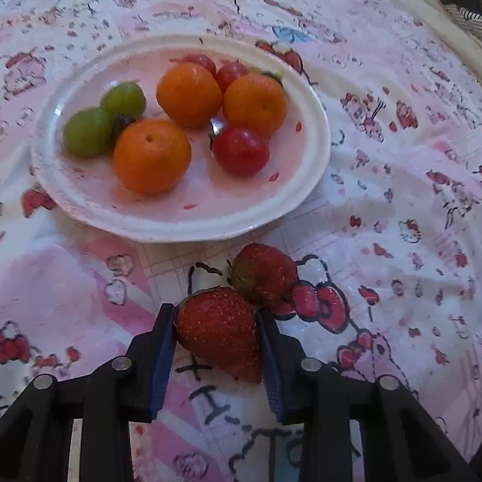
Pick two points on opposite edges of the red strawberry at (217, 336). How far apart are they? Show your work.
Real size ≈ 3.5 cm
Edges: (212, 288), (221, 369)
Size in pixels = sqrt((221 - 212)^2 + (369 - 288)^2) = 81 px
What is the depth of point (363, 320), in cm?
13.0
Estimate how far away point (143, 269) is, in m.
0.135
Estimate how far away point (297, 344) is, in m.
0.090
